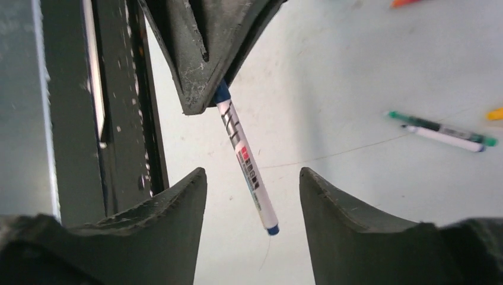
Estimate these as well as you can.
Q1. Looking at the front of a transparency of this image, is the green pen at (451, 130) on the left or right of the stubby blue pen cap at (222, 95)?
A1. Right.

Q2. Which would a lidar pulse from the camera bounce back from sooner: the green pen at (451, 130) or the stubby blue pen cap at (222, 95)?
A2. The stubby blue pen cap.

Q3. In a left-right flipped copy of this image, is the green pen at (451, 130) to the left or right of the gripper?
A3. Left.

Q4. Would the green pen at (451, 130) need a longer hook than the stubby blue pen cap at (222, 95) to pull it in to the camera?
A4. Yes.

